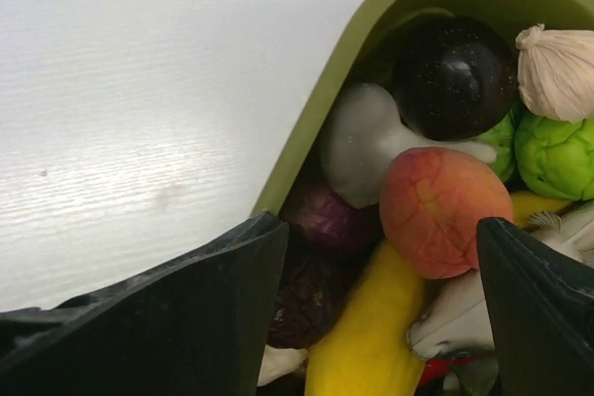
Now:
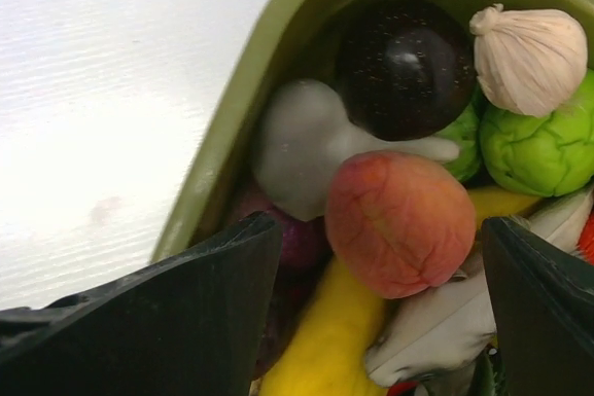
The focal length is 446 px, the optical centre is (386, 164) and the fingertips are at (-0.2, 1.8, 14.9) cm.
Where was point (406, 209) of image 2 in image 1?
[456, 194]
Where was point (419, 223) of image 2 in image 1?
[467, 207]
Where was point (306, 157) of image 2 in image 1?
[365, 150]
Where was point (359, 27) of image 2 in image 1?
[420, 39]
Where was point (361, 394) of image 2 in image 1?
[403, 366]
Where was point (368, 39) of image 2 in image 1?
[428, 49]
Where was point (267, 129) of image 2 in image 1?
[336, 122]
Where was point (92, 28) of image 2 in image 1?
[172, 34]
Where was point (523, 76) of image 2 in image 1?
[561, 85]
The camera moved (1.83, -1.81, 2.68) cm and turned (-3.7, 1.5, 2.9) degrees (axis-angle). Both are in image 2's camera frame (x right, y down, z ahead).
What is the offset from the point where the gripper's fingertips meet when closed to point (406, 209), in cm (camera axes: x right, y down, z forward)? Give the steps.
Same point in image 1: (456, 194)
Lens distortion: small
With the camera's turn undone = (456, 194) rotated by (3.7, -1.5, -2.9) degrees = (445, 162)
Parallax in y = 162 - 209 = -47 px
Pixels from centre = 162 - 164 = -2 px
Depth = (focal length × move down - pixels from centre × move ahead) / parallax = (446 × (-1.81) - (-2) × 2.68) / (-47) = (-807.26 - (-5.36)) / (-47) = -801.9 / (-47) = 17.1 cm
Right of the camera = (x - centre x) × depth / focal length = (406 - 386) × 17.1 / 446 = 0.8 cm
Down from the camera = (y - centre y) × depth / focal length = (209 - 164) × 17.1 / 446 = 1.7 cm
From the fingertips = (right, down, depth) - fingertips = (0.8, 1.7, 17.1) - (-0.2, 1.8, 14.9) = (1.0, -0.1, 2.2) cm
Would the fingertips close on that exact spot? maybe
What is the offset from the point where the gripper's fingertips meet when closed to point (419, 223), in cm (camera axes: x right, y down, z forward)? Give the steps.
Same point in image 1: (467, 207)
Lens distortion: small
With the camera's turn undone = (467, 207) rotated by (3.7, -1.5, -2.9) degrees = (456, 174)
Parallax in y = 174 - 223 = -49 px
Pixels from centre = 174 - 164 = 10 px
Depth = (focal length × move down - pixels from centre × move ahead) / parallax = (446 × (-1.81) - 10 × 2.68) / (-49) = (-807.26 - 26.8) / (-49) = -834.06 / (-49) = 17.0 cm
Right of the camera = (x - centre x) × depth / focal length = (419 - 386) × 17.0 / 446 = 1.3 cm
Down from the camera = (y - centre y) × depth / focal length = (223 - 164) × 17.0 / 446 = 2.2 cm
From the fingertips = (right, down, depth) - fingertips = (1.3, 2.2, 17.0) - (-0.2, 1.8, 14.9) = (1.5, 0.4, 2.1) cm
Would the fingertips close on that exact spot? no
